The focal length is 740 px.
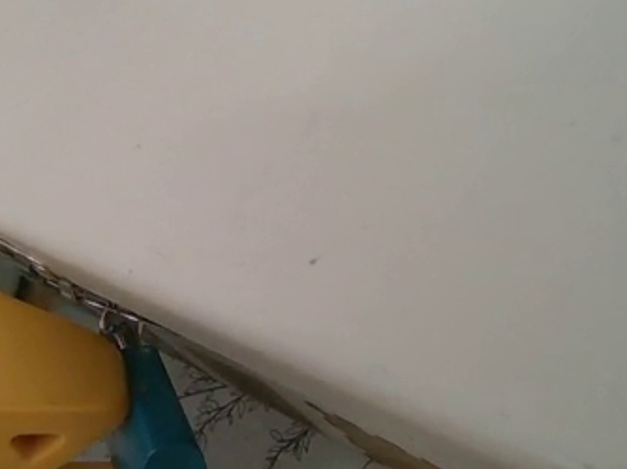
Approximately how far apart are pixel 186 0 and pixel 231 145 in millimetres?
32

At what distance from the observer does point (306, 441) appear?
15.4cm

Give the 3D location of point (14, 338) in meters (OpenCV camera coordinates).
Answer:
(-0.042, 0.014, 0.098)

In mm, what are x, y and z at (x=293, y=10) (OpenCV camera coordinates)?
(-2, -24, 84)

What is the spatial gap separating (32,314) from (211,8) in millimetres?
50

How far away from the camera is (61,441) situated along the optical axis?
9.4 centimetres

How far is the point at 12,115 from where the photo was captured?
114mm

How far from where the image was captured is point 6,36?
0.13 m

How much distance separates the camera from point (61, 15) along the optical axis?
0.12 m

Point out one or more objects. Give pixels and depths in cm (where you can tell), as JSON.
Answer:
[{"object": "padlock", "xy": [160, 453], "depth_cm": 9.8}, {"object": "box", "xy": [447, 152]}]

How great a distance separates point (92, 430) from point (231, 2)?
0.06 m

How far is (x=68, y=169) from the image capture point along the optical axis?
95 mm

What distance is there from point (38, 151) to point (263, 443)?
8.5 centimetres

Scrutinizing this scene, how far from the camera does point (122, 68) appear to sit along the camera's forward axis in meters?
0.10

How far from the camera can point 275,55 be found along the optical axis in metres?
0.08
